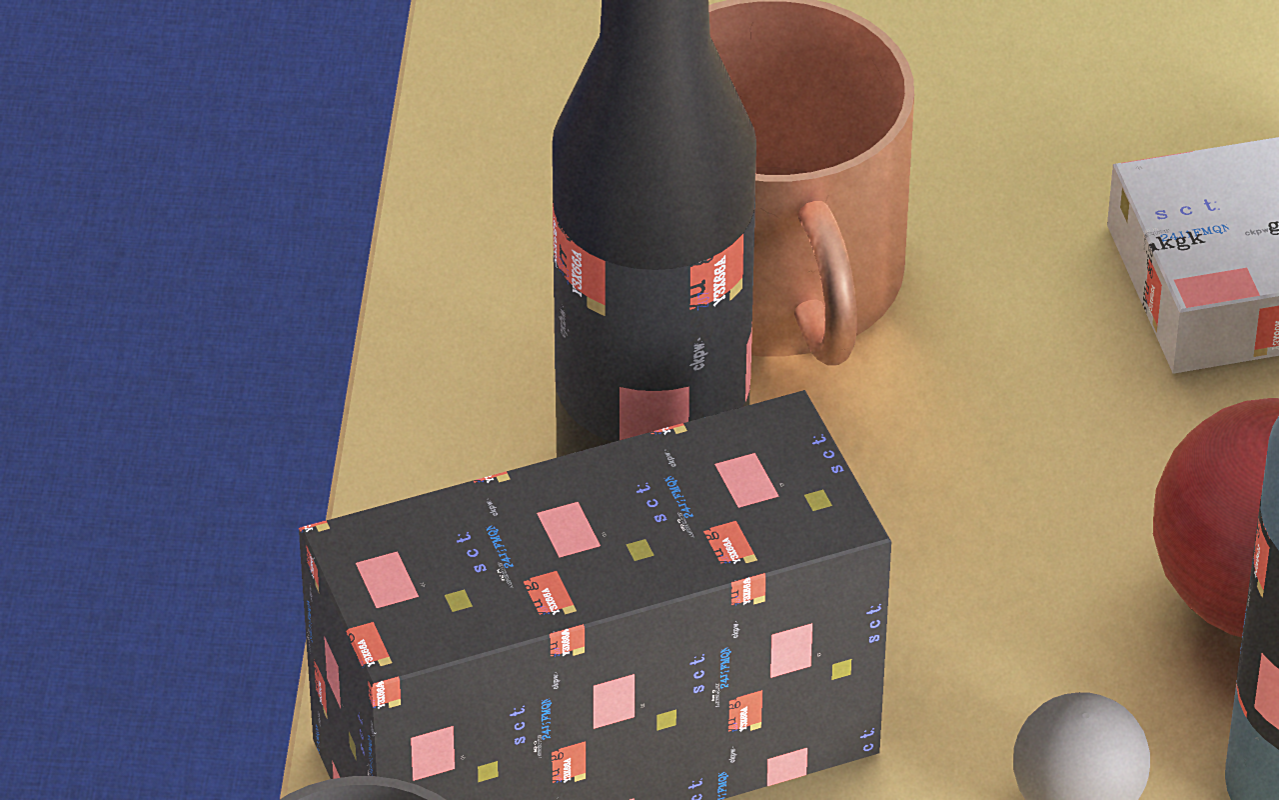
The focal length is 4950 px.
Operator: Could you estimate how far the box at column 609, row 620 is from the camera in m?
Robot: 1.38 meters
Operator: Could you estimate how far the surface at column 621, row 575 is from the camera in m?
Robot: 1.39 meters
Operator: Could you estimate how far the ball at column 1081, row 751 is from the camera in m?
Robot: 1.42 meters
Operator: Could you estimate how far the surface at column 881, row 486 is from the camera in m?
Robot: 1.54 meters
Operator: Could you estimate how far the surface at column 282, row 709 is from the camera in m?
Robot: 2.30 meters
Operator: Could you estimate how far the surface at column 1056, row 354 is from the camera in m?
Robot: 1.58 meters
